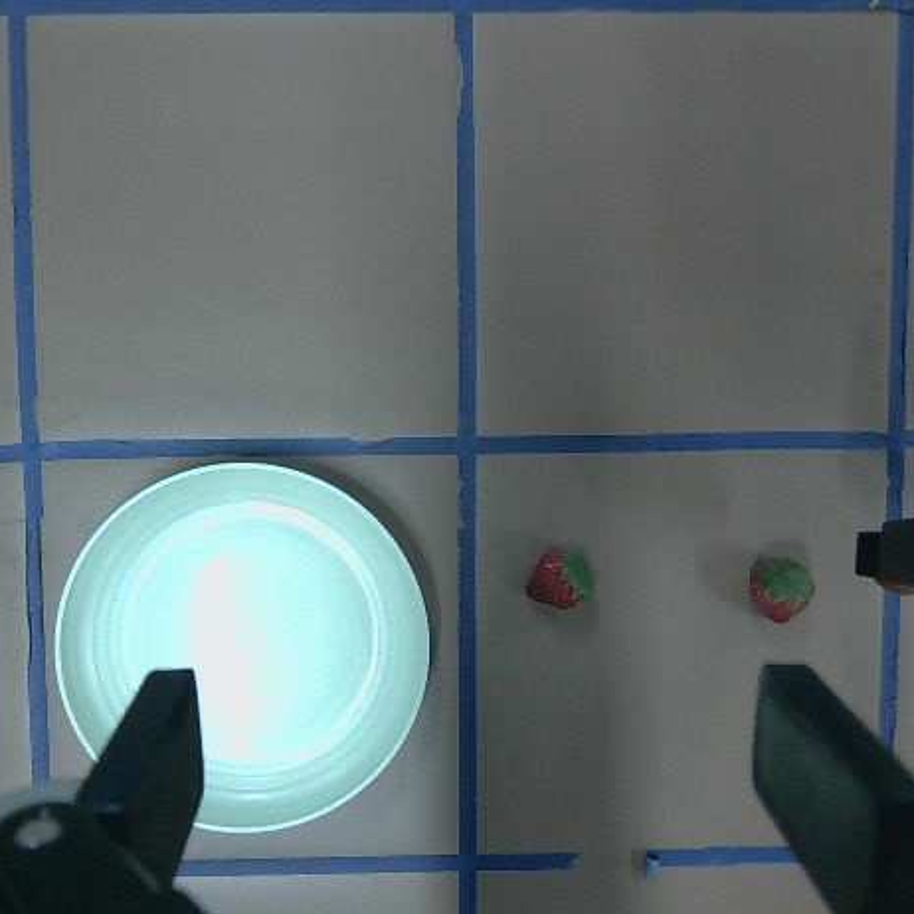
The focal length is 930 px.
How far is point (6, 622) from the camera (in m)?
0.510
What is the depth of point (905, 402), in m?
0.514
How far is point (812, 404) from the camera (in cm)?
51.3
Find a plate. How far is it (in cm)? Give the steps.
Position in the image: (246, 574)
Opposite edges: (90, 538), (399, 745)
Size in the image = sqrt((399 - 90)**2 + (745 - 538)**2) = 372 px
Actual size ~ 19.9 cm
Depth = focal length * actual size / size in the image = 930 * 19.9 / 372 = 49.8 cm
